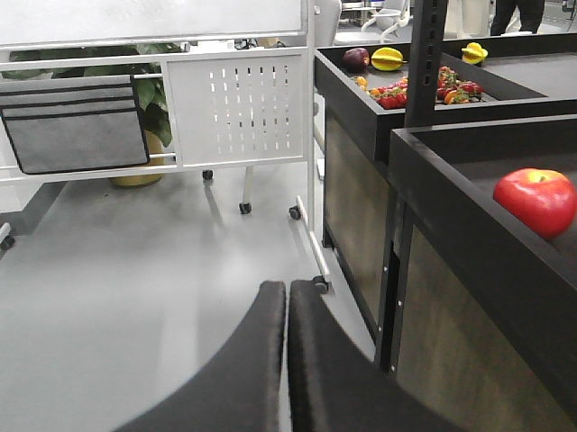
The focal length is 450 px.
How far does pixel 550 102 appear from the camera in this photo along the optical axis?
35.23 inches

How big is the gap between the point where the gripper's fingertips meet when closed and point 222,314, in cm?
142.2

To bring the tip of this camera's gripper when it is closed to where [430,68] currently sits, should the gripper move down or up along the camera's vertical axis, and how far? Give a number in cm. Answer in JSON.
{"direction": "up", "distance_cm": 26.2}

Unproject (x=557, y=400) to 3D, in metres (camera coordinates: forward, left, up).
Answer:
(0.468, -0.282, -0.207)

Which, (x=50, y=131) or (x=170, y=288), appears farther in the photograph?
(x=170, y=288)

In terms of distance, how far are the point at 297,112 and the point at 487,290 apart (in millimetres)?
1064

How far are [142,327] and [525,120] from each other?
1.225 m

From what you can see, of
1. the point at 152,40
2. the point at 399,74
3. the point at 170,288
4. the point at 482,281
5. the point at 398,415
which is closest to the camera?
the point at 398,415

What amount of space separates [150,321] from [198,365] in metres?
0.269

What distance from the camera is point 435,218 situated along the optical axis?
2.209 feet

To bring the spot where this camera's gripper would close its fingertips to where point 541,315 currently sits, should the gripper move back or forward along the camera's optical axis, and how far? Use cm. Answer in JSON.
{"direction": "forward", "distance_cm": 33.7}

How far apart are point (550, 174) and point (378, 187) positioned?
1.702 feet

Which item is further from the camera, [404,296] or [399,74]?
[399,74]

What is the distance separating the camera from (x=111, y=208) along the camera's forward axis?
217.3 cm

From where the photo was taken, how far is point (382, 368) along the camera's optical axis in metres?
1.183

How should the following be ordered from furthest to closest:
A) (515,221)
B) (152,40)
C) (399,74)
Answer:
(399,74), (152,40), (515,221)

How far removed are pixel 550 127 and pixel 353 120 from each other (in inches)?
16.03

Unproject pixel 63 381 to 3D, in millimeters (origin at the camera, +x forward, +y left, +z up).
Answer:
(1258, 627, -502)

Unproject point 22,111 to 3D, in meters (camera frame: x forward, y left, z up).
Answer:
(1.374, 0.812, 0.280)

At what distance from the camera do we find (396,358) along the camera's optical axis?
3.396ft

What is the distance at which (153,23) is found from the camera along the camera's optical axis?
52.06 inches

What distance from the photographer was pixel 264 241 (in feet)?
6.138

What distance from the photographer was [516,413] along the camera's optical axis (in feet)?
1.914

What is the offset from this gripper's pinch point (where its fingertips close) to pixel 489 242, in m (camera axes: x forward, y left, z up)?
(0.421, -0.244, -0.019)

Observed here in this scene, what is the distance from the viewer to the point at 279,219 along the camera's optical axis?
203.5 cm

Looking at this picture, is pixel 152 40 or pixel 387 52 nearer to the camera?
pixel 152 40

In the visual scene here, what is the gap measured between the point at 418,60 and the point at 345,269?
0.903m
